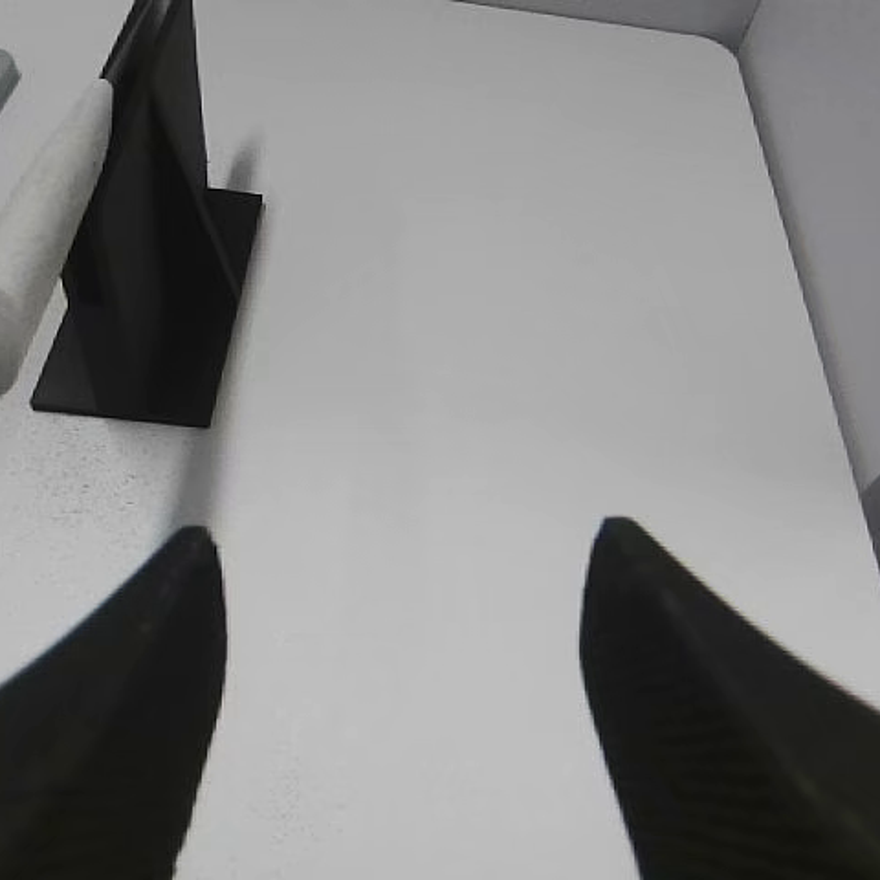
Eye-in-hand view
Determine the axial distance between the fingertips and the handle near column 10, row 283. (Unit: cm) 14.6 centimetres
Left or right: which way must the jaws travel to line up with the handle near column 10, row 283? left
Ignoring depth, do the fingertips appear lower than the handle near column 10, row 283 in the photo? yes
